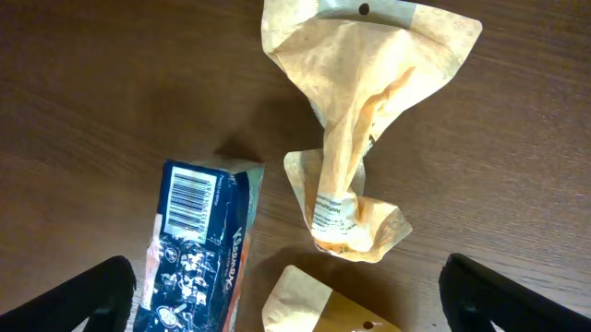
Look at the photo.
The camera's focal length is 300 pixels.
Report fingertip-to-crumpled tan paper packet located at (x=355, y=138) range. (Unit: centimeters) Just the number.
Answer: 11.7
Is the target, the blue packet located at (x=199, y=243), left or right of where the fingers are?
Answer: left
Measured only along the gripper's pointing direction, how far away from the fingertips is the blue packet located at (x=199, y=243), in centimeters? Just the number.
Answer: 8.2
